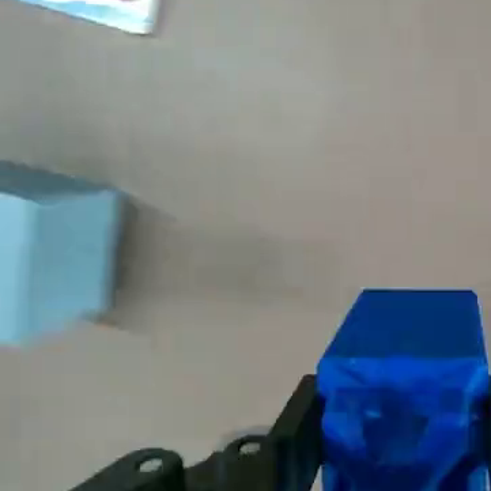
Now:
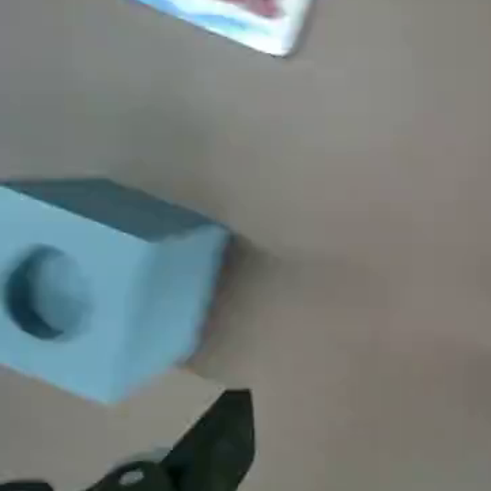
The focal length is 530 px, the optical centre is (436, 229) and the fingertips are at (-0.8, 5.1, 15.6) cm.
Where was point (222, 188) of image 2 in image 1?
[109, 158]
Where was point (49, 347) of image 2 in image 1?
out of view
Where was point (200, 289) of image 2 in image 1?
[100, 248]
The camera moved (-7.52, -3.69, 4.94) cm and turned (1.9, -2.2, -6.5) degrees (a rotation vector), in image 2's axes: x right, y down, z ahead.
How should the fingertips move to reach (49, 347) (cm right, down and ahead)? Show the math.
In image 1: out of view, so can't triangulate
Estimated depth ~ 26.7 cm
Right of the camera ~ -19.7 cm
Down from the camera ~ 6.0 cm
Offset = (right, down, depth) - fingertips = (-19.7, 6.0, 26.7) - (-0.8, 5.1, 15.6) = (-18.9, 0.9, 11.1) cm
Between the fingers? no
